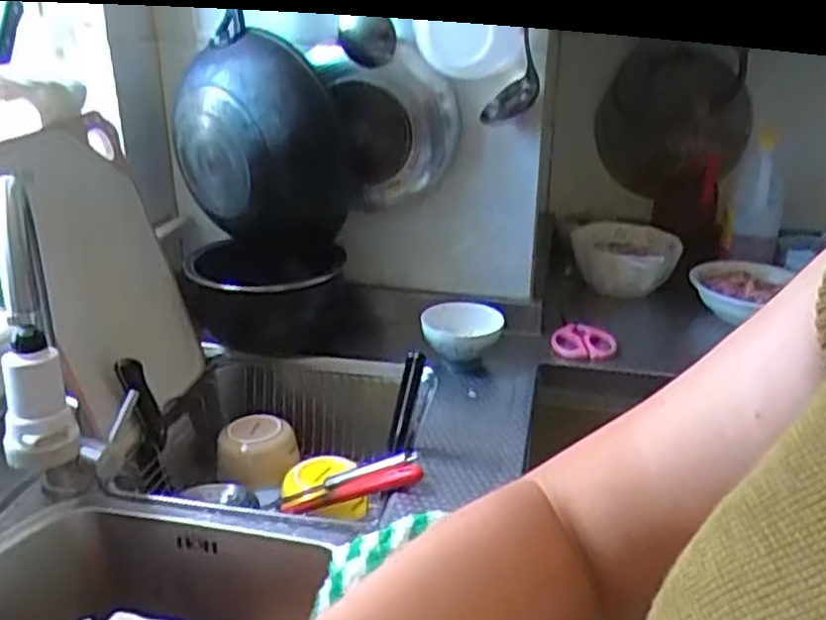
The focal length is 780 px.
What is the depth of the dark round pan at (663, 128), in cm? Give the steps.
Endpoints: (654, 39), (654, 198)
Real span ~ 27.2 cm
Apparent span = 198 - 39 = 159 px
Distance = focal length * real span / apparent span = 780 * 27.2 / 159 = 133.4 cm
